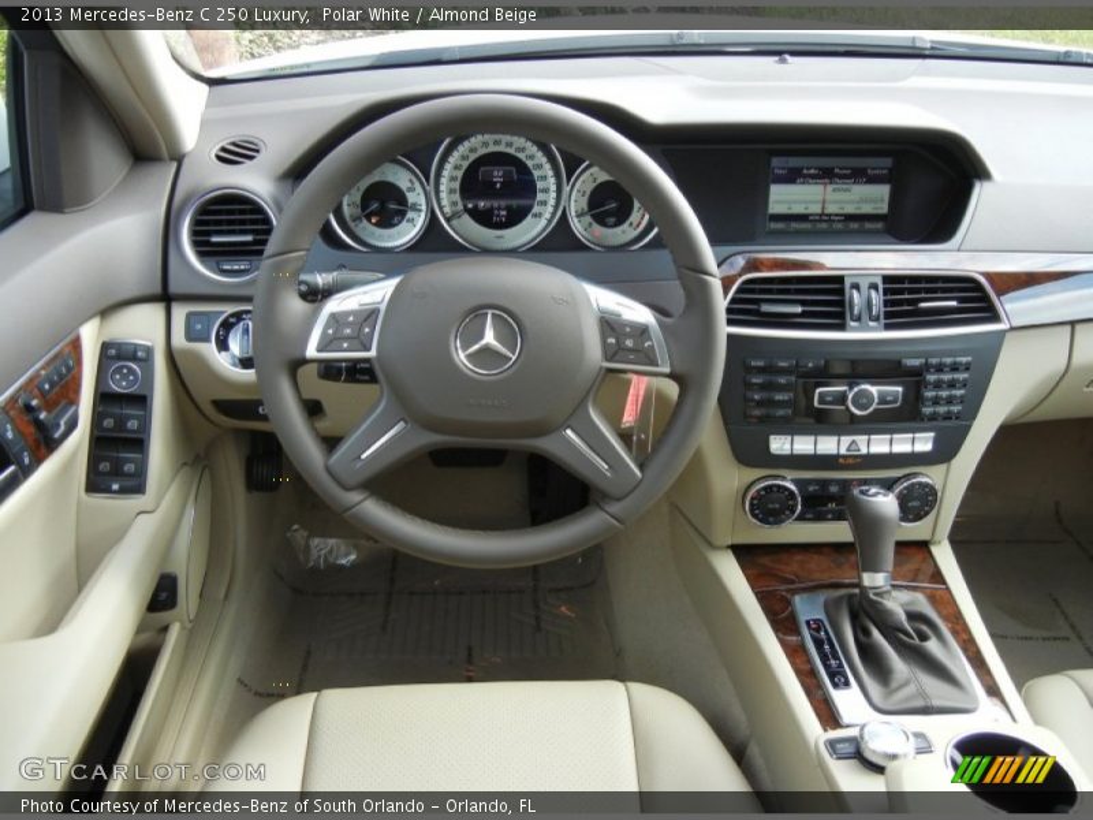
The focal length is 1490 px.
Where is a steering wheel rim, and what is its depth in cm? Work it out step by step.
Position in the image: (676, 332)
Opposite edges: (258, 291), (722, 357)
Span in the image = √((722 - 258)² + (357 - 291)²) = 469 px
Actual span ≈ 39.6 cm
Depth = focal length · actual span / span in the image = 1490 · 39.6 / 469 = 125.8 cm
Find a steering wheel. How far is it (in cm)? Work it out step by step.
Position in the image: (488, 345)
Opposite edges: (254, 324), (722, 365)
Span in the image = √((722 - 254)² + (365 - 324)²) = 470 px
Actual span ≈ 39.9 cm
Depth = focal length · actual span / span in the image = 1490 · 39.9 / 470 = 126.5 cm
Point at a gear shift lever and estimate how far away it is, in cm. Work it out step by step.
Position in the image: (895, 623)
Opposite edges: (849, 495), (925, 714)
Span in the image = √((925 - 849)² + (714 - 495)²) = 232 px
Actual span ≈ 21.8 cm
Depth = focal length · actual span / span in the image = 1490 · 21.8 / 232 = 140.0 cm
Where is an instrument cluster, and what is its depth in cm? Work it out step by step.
Position in the image: (489, 200)
Opposite edges: (342, 200), (640, 202)
Span in the image = √((640 - 342)² + (202 - 200)²) = 298 px
Actual span ≈ 29.1 cm
Depth = focal length · actual span / span in the image = 1490 · 29.1 / 298 = 145.5 cm
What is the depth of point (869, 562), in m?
1.405
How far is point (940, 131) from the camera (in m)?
1.463
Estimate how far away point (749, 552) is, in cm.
157.2
